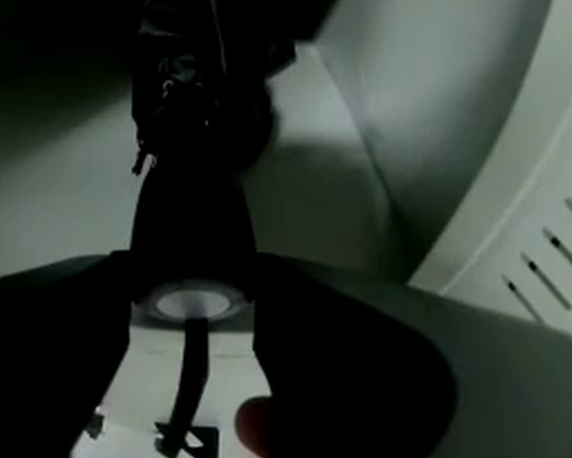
Which is farther from the spot the photo was taken from, the point at (363,41) or the point at (186,378)?
point at (363,41)

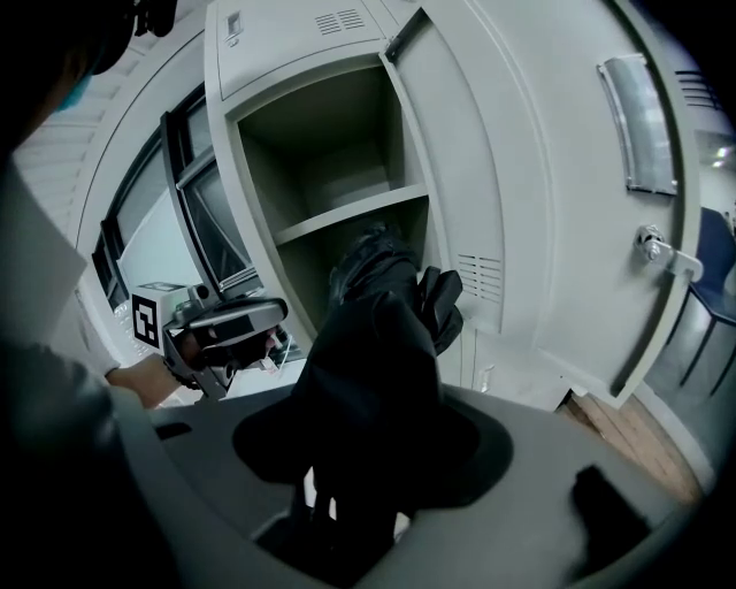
Which is farther from the spot the photo was taken from, the point at (334,166) or the point at (434,194)?
point at (334,166)

